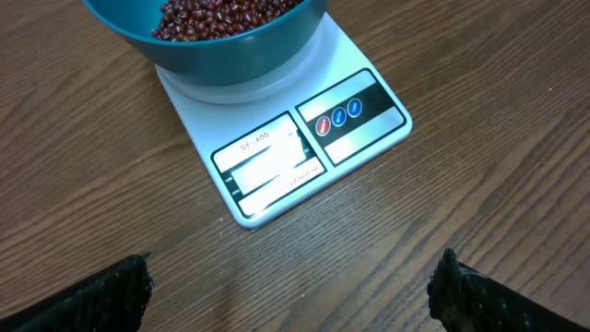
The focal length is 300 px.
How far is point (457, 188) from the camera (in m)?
0.222
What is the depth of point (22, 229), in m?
0.231
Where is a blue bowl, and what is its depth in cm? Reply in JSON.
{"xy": [226, 61], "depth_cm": 17.2}
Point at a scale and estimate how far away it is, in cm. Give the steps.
Pixel: (288, 128)
Opposite edges: (198, 151), (366, 57)
Size in the image = sqrt((366 - 198)**2 + (151 - 57)**2) = 193 px
Physical size ~ 15.1 cm
Depth = focal length * physical size / size in the image = 300 * 15.1 / 193 = 23.5 cm
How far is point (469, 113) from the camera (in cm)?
24.2
